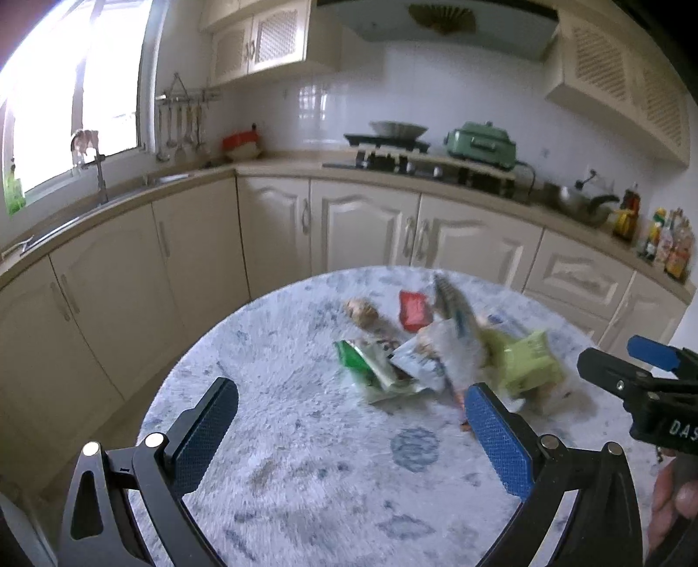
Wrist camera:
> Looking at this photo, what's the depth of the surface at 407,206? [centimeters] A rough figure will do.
roughly 87 cm
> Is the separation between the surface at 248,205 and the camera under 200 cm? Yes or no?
yes
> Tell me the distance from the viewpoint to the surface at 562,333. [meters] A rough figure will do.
roughly 0.29 m
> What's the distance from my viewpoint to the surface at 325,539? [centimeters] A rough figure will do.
roughly 12 cm
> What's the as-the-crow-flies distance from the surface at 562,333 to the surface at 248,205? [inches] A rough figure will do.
roughly 48 in
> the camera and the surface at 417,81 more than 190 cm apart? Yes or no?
no
